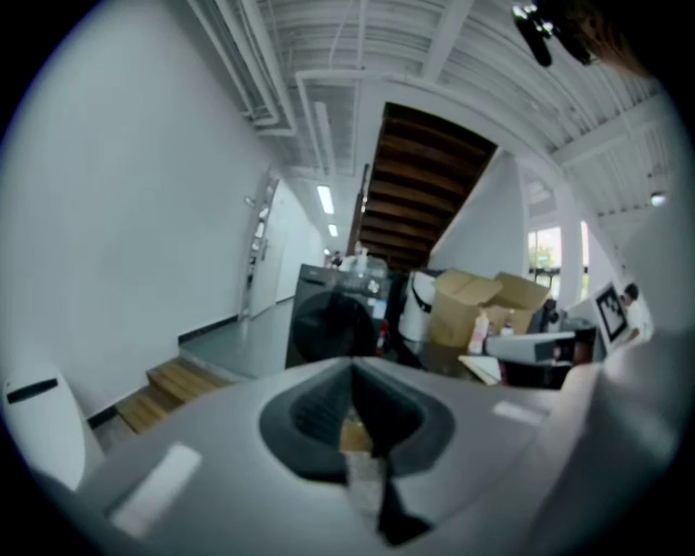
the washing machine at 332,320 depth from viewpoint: 0.99 m
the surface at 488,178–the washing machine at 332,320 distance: 2.27 m
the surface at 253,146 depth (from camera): 1.38 m
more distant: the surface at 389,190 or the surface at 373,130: The surface at 389,190
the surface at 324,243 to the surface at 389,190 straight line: 3.03 m
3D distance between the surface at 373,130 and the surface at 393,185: 0.68 m
